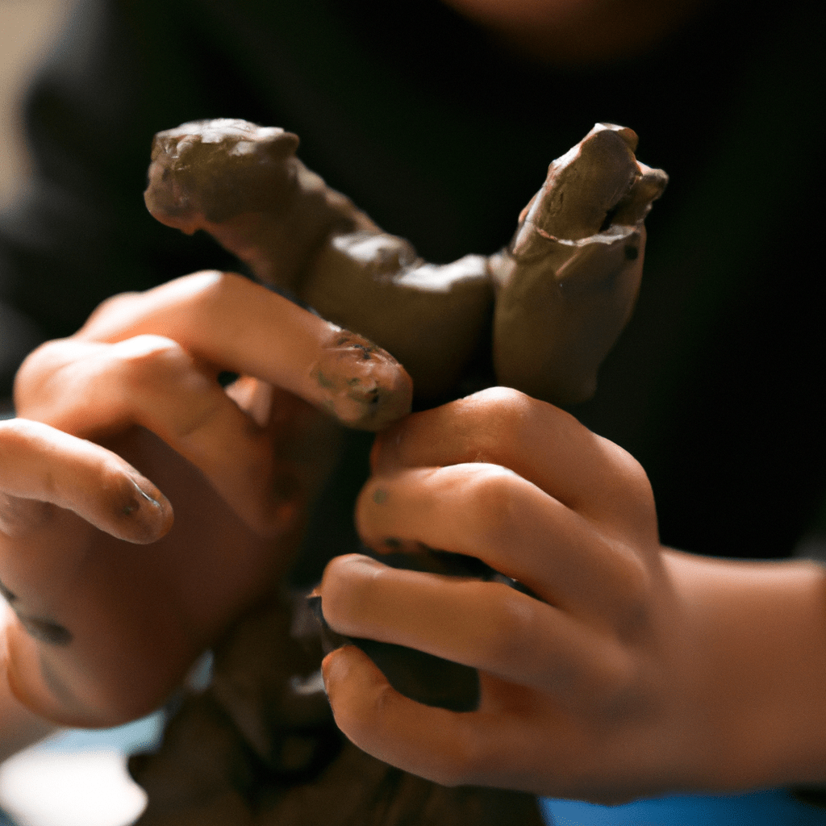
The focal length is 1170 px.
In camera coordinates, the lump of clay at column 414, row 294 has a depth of 22.0 cm.
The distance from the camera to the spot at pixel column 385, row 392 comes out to 21.2 cm.
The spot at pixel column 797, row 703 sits 24.9 cm from the camera.
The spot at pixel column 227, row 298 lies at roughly 23.1 cm from the camera.
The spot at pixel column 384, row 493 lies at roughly 22.5 cm from the camera.
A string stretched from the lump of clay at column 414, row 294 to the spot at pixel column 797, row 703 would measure 12.1 cm.
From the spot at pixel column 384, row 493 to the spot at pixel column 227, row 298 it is 4.9 cm.
